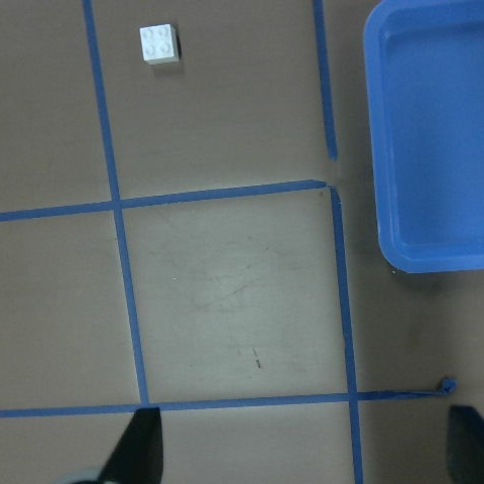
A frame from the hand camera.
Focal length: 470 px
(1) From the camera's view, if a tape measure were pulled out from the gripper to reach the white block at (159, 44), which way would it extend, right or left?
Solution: left
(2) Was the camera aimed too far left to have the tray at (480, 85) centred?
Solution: yes
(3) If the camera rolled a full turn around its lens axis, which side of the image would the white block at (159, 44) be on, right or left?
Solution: left
